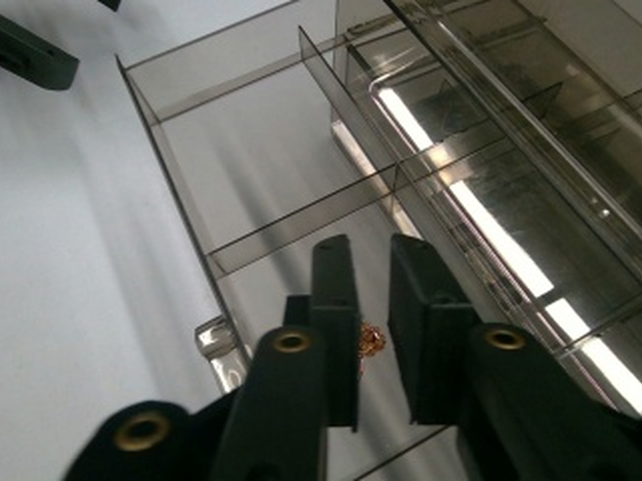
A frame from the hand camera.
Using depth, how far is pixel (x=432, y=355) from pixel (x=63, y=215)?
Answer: ~21.9 cm
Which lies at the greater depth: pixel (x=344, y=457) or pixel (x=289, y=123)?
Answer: It's pixel (x=289, y=123).
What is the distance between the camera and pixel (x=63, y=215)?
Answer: That's 22.9 cm.
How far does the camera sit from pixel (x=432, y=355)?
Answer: It's about 7.6 cm away.
